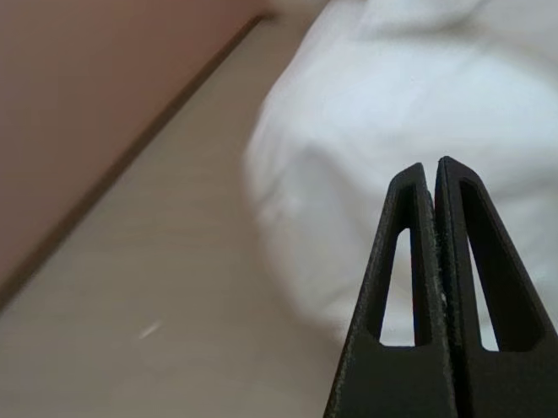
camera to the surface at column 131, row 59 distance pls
165 centimetres
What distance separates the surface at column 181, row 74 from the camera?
195 centimetres
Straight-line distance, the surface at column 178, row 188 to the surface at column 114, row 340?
51 centimetres
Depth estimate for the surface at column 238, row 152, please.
162 centimetres
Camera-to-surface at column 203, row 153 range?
164 centimetres
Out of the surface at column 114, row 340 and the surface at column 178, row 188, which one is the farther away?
The surface at column 178, row 188
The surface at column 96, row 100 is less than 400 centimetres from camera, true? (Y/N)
Y
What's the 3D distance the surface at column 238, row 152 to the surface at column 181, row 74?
49 centimetres
